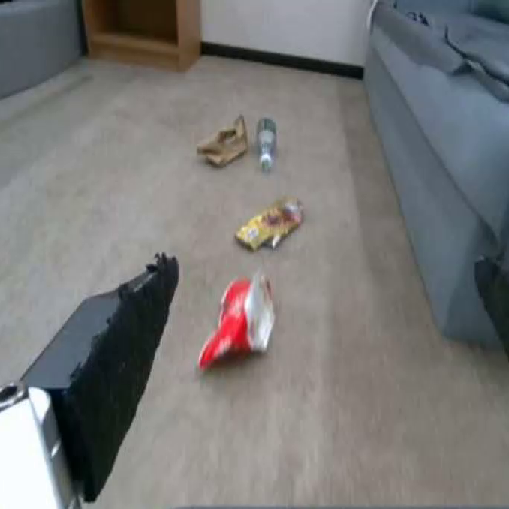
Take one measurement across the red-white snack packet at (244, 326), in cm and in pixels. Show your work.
Real size ≈ 7.9 cm
Opposite edges: (219, 316), (269, 336)
Size in pixels = √((269 - 219)² + (336 - 316)²) = 54 px
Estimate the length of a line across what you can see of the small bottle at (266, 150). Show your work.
Real size ≈ 14.5 cm
Opposite edges: (266, 118), (266, 172)
Size in pixels = 172 - 118 = 54 px
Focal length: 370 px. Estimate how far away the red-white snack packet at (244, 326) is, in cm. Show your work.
Distance from the camera = focal length · real size / size in pixels = 370 · 7.9 / 54 = 54.1 cm
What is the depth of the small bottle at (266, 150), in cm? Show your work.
Distance from the camera = focal length · real size / size in pixels = 370 · 14.5 / 54 = 99.4 cm
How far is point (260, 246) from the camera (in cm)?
74.7
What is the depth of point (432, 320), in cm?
65.1
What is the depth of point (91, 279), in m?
0.621
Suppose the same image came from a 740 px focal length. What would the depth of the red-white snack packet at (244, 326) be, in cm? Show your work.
Distance from the camera = focal length · real size / size in pixels = 740 · 7.9 / 54 = 108.3 cm
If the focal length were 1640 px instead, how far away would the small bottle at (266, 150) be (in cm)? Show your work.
Distance from the camera = focal length · real size / size in pixels = 1640 · 14.5 / 54 = 440.4 cm
